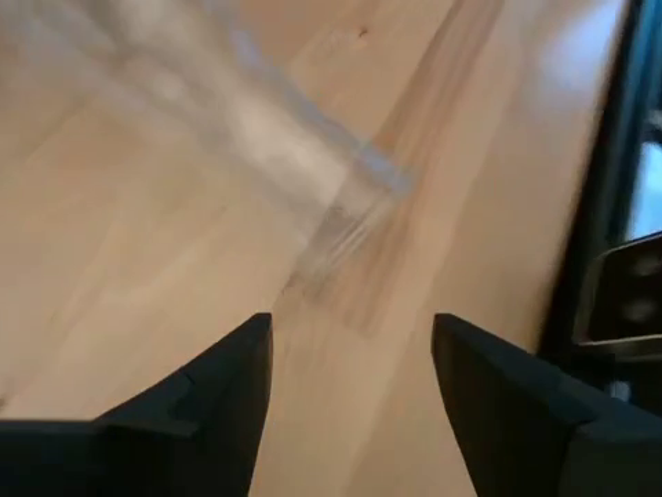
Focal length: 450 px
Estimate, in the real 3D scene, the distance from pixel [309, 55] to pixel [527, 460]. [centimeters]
Straight line: 17.7 cm.
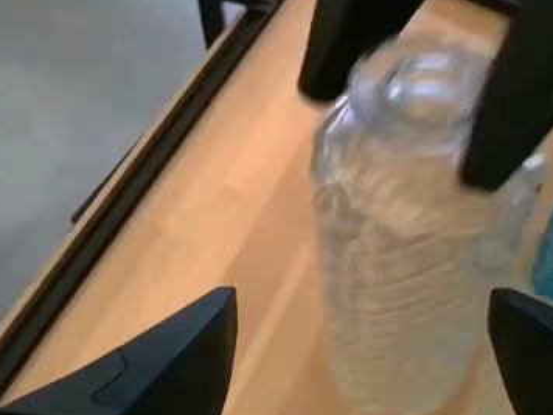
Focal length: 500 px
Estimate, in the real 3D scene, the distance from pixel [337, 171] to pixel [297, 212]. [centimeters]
Straight line: 37.3 cm.
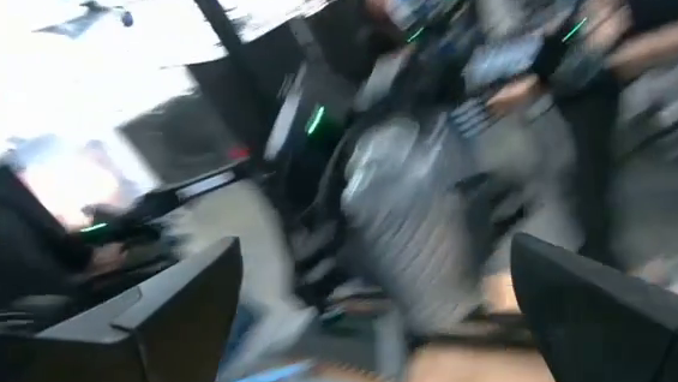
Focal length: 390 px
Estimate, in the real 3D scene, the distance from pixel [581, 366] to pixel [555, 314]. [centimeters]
Straight line: 1.1 cm.
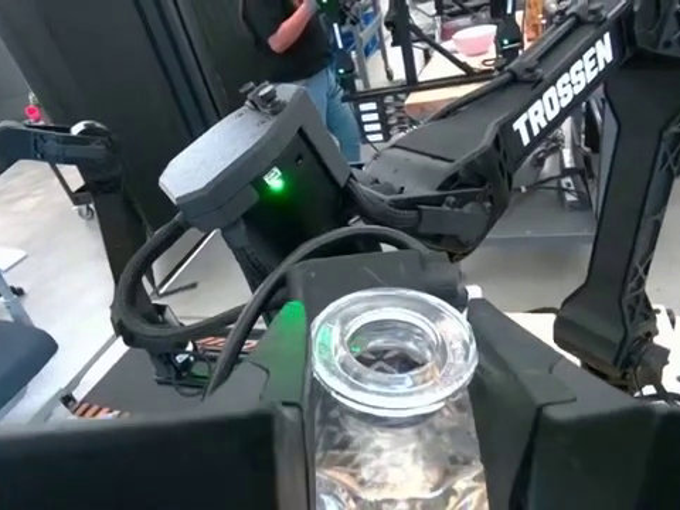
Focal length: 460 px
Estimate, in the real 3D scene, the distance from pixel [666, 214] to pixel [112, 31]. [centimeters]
Straight line: 275.0 cm.
